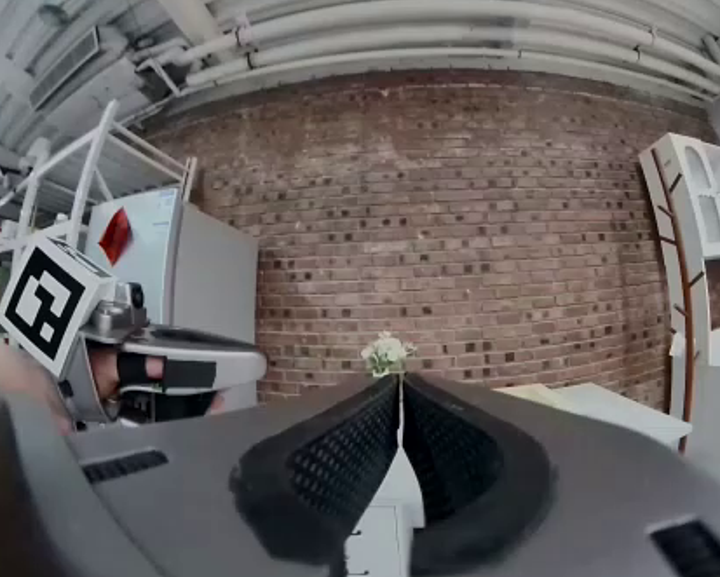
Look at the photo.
[request] What distance separates the spot at pixel (516, 143) from the camera? Answer in cm. Leave out the unit.
[reply] 106.1
[request] The spot at pixel (450, 164) — depth? Answer in cm. Leave out the unit.
[reply] 112.9
[request] Estimate the real-world distance between the spot at pixel (307, 370) and the spot at pixel (450, 164). Answer in cm. Leave out the unit.
[reply] 118.9
[request] Depth estimate for the spot at pixel (307, 370), please. Answer in cm. Leave out the unit.
[reply] 121.8
[request] Which is more close to camera, the spot at pixel (375, 438) or the spot at pixel (539, 368)?
[reply] spot at pixel (375, 438)
[request] The spot at pixel (250, 121) or the spot at pixel (469, 229): which one is farther away from the camera?
[reply] spot at pixel (250, 121)
[request] Now find how far the spot at pixel (539, 368) is from the spot at pixel (250, 121). Answer in cm. Leave out the unit.
[reply] 206.2
